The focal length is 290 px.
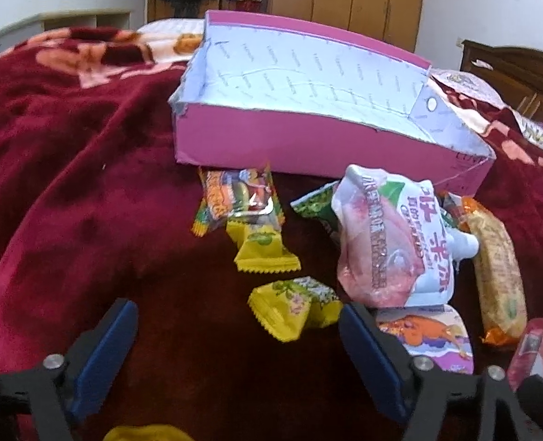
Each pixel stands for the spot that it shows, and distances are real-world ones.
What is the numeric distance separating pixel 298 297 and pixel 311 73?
0.276 m

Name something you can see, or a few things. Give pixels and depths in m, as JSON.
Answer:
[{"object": "yellow candy pack", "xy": [289, 309], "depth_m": 0.112}, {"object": "colourful packet", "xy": [239, 202], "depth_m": 0.165}, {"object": "red blanket", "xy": [52, 167], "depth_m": 0.159}, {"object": "pink open box", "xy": [322, 125], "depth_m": 0.169}]

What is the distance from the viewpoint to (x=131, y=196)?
0.548ft

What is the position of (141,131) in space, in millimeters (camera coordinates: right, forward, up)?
(-105, 208, 74)

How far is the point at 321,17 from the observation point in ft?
7.541

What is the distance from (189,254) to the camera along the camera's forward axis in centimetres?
14.3

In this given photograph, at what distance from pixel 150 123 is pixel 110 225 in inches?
4.45

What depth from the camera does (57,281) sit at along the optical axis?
0.109m

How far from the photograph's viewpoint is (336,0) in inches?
85.62

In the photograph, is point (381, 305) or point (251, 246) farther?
point (251, 246)

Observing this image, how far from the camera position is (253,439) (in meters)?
0.084

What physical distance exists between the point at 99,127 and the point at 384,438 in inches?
10.82

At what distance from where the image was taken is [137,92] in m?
0.227

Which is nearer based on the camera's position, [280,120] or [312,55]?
[280,120]

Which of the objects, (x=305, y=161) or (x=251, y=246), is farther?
(x=305, y=161)

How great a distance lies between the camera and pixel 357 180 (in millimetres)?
135

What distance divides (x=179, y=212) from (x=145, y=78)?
0.658ft

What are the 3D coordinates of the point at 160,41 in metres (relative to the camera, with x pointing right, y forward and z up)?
(-0.205, 0.445, 0.352)
